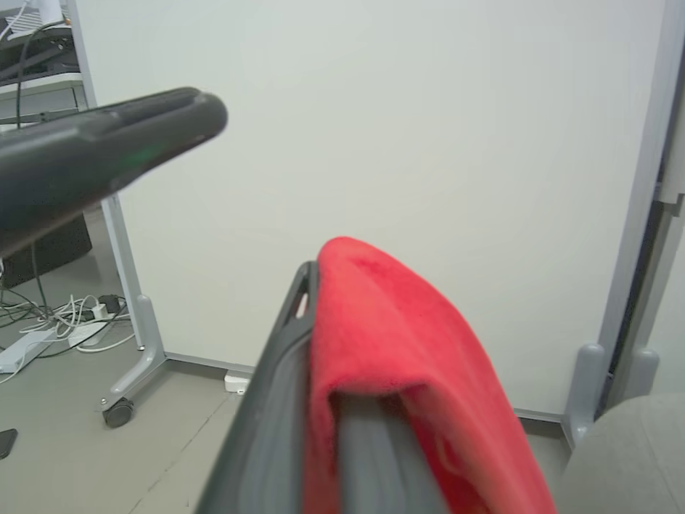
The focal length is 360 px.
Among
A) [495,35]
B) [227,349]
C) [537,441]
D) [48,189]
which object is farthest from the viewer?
[227,349]

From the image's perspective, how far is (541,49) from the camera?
495 millimetres

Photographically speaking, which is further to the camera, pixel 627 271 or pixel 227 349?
pixel 227 349

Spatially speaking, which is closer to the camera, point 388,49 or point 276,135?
point 388,49

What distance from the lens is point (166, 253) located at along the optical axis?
0.800 meters

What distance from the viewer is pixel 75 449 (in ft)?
2.389

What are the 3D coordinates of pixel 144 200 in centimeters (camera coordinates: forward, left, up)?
(76.4, 44.1, 12.4)

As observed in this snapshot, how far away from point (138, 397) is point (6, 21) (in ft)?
3.327

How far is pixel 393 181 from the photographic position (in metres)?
0.613

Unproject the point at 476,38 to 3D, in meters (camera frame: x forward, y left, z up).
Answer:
(0.509, -0.191, 0.312)

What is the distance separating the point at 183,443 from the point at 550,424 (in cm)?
78.5

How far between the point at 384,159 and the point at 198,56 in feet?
1.255

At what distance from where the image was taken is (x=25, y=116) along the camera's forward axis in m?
0.913

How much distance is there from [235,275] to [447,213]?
1.495ft

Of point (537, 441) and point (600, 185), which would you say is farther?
point (537, 441)

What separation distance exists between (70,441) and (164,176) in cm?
62.7

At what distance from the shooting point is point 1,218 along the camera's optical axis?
0.071 meters

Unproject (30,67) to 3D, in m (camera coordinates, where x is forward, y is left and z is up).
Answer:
(0.835, 0.797, 0.485)

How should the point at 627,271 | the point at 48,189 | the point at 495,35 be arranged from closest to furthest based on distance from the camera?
the point at 48,189 < the point at 495,35 < the point at 627,271

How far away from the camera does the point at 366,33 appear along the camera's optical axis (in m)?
0.541

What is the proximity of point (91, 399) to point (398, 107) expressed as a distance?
995 mm

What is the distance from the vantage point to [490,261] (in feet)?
2.037

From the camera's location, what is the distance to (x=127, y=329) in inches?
46.47
